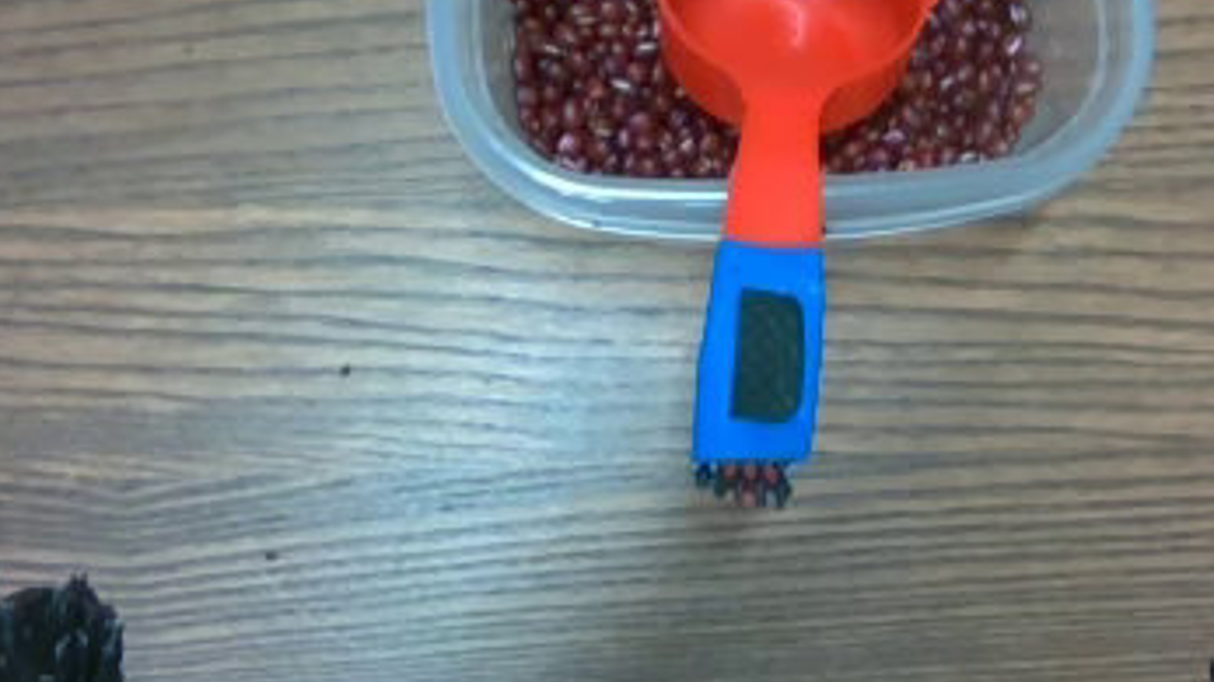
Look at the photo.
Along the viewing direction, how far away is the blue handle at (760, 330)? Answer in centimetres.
Looks like 21.9 centimetres.
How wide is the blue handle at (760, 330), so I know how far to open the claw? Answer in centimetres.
About 2.3 centimetres.
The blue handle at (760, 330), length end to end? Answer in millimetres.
43 millimetres.
